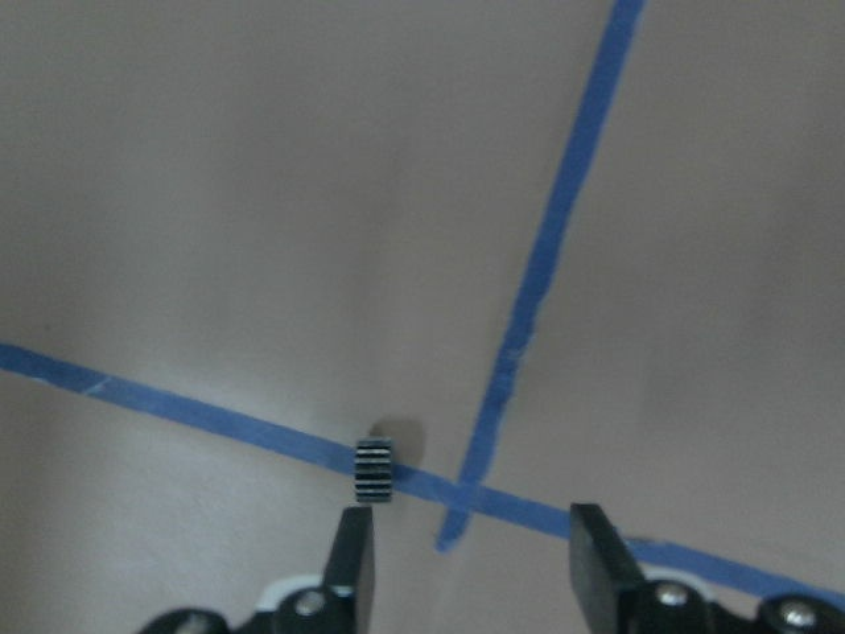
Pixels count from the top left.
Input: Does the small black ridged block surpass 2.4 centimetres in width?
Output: no
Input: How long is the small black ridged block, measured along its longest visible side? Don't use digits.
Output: two centimetres
